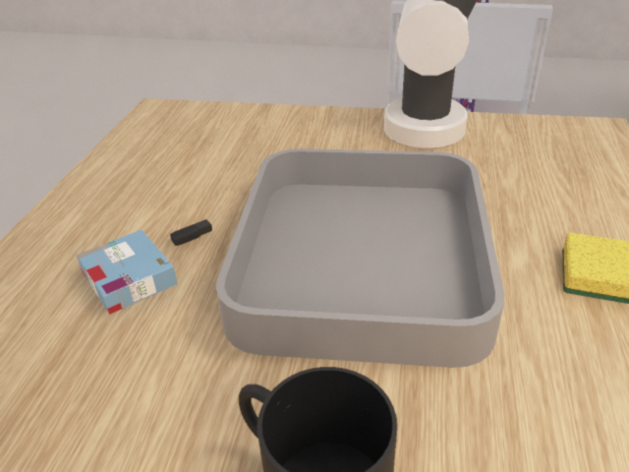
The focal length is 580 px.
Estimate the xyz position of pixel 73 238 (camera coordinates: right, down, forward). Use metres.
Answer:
(-0.288, 0.003, 0.688)

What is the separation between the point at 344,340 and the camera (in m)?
0.507

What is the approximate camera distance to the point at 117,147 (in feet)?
2.866

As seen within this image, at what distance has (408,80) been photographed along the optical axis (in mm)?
816

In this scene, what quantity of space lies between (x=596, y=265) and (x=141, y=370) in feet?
1.479

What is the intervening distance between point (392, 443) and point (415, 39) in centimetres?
56.0

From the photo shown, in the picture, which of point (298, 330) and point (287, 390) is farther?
point (298, 330)

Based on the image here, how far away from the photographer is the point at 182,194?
0.759 metres

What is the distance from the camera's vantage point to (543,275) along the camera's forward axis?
60.5cm

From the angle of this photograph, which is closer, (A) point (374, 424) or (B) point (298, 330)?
(A) point (374, 424)

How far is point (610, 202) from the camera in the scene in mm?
710

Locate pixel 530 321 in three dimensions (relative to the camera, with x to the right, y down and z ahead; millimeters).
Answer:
(207, 82, 554)

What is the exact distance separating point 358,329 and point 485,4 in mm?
1313

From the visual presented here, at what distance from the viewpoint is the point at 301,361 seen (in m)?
0.523

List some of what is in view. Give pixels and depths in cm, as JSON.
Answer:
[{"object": "plug", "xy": [191, 232], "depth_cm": 66.8}, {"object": "mug", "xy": [322, 423], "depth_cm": 43.6}, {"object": "box", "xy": [127, 270], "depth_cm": 59.6}, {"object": "bin", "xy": [364, 261], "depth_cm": 63.0}]

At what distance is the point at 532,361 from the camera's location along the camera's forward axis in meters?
0.514

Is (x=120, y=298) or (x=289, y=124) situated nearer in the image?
(x=120, y=298)

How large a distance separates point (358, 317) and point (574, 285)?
23.6cm
